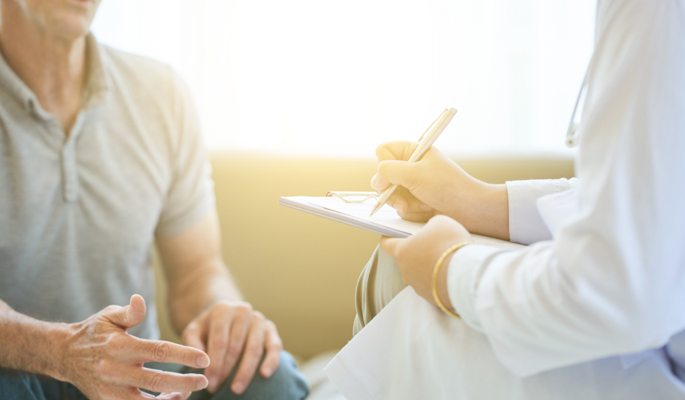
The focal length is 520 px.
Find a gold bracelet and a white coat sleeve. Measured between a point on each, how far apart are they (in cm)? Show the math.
Gold bracelet: pixel (438, 274), depth ≈ 50.5 cm
White coat sleeve: pixel (528, 208), depth ≈ 66.4 cm
Gap in the image plane ≈ 15.7 cm
Depth gap = 66.4 - 50.5 = 15.9 cm
Total distance = √(gap in the image plane² + depth gap²) = √(15.7² + 15.9²) = 22.3 cm
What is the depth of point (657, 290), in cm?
41.2
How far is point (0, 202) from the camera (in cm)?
87.0
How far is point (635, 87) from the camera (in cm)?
41.7
